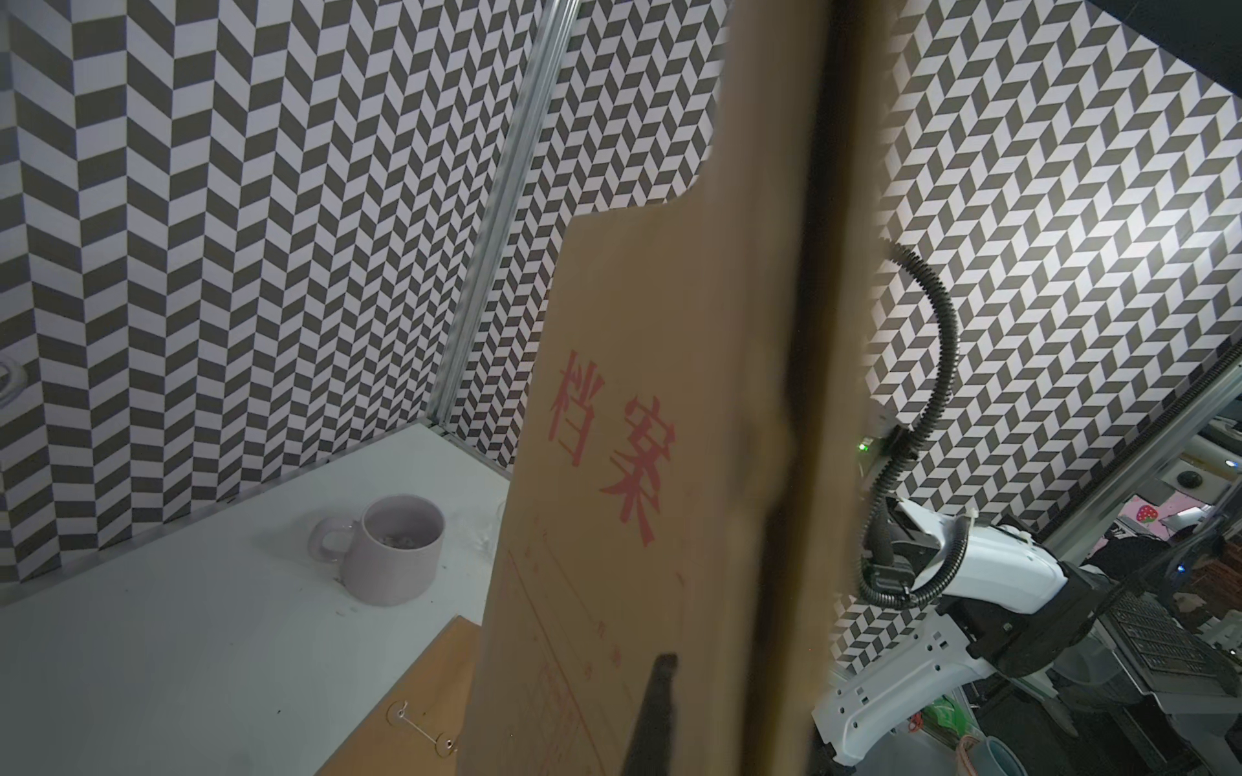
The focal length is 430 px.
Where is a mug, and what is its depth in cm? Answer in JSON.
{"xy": [399, 552], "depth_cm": 49.4}
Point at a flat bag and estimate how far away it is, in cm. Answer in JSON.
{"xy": [437, 672], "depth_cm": 49.2}
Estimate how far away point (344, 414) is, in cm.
64.1
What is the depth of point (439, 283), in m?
0.683
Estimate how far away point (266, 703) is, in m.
0.408
